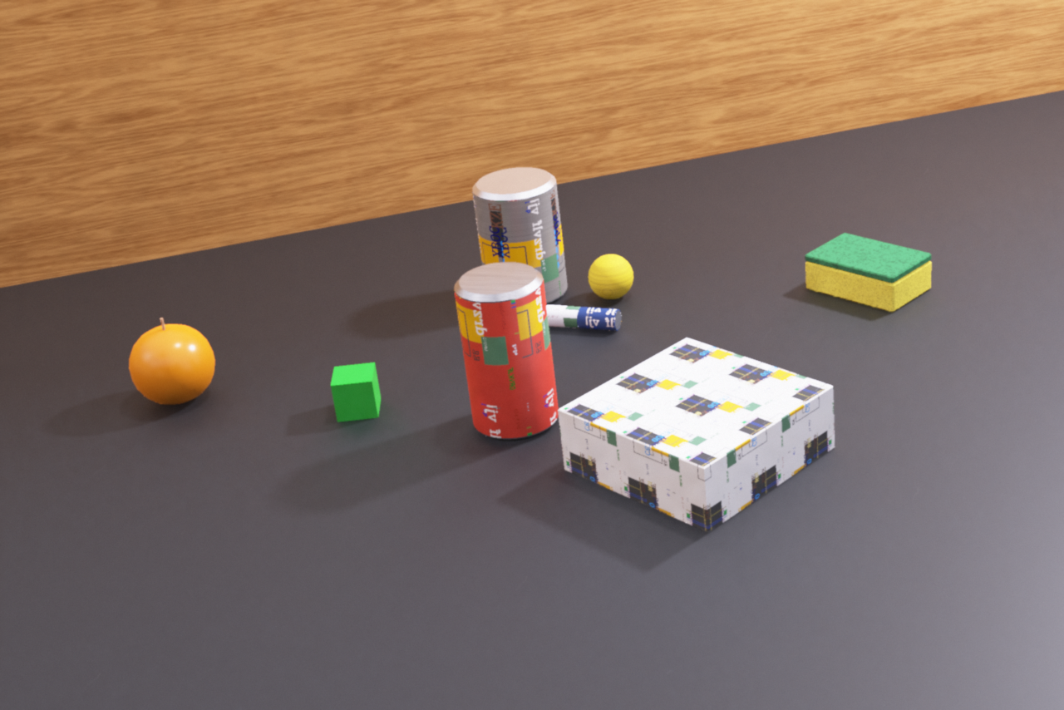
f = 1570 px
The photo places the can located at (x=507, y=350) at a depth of 1.1 m.
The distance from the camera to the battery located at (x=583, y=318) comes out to 1.3 m.
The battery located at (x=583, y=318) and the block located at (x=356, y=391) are 0.2 m apart.
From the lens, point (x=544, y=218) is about 1.4 m away.
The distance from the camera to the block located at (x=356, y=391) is 1.2 m.
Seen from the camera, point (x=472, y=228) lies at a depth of 1.6 m.
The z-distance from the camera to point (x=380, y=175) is 1.6 m.
